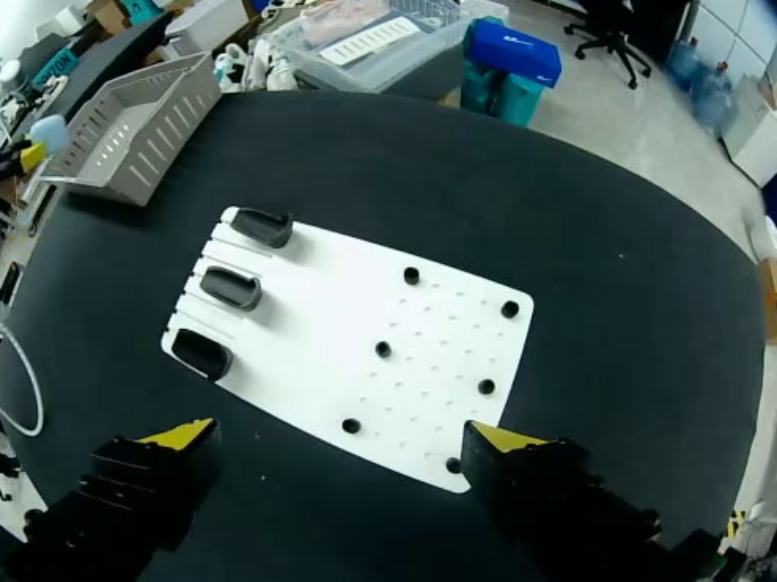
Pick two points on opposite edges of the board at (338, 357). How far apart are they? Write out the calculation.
True size ~ 16.0 cm
Edges: (310, 434), (380, 245)
Size in pixels = sqrt((380 - 310)**2 + (434 - 245)**2) = 202 px
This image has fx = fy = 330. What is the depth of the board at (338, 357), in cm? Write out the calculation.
Depth = focal length * true size / size in pixels = 330 * 16.0 / 202 = 26.1 cm
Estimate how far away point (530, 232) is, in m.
0.252
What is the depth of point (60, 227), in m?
0.429
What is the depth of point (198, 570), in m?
0.224
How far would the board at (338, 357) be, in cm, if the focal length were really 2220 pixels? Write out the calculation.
Depth = focal length * true size / size in pixels = 2220 * 16.0 / 202 = 175.8 cm
